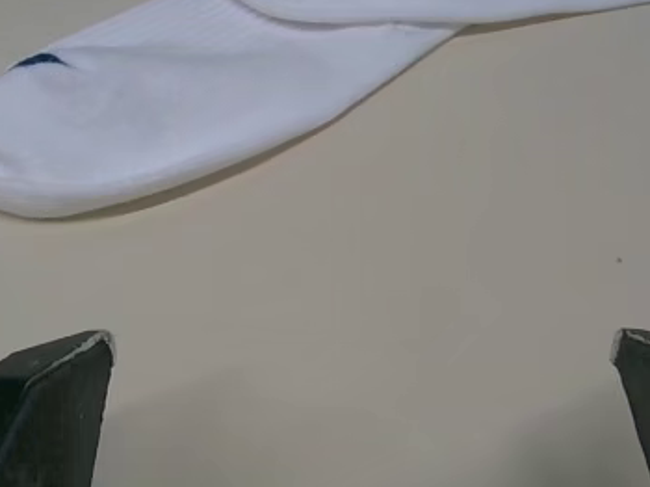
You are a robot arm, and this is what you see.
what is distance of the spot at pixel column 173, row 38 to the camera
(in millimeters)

211 mm, roughly.

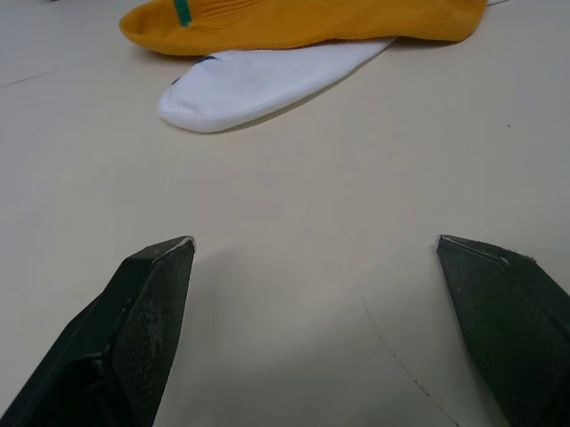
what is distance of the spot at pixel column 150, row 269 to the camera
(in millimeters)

71 mm, roughly.

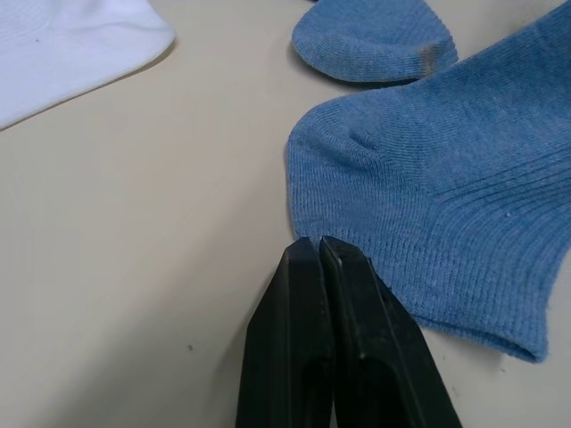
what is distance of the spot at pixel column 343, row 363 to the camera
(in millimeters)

61 mm, roughly.

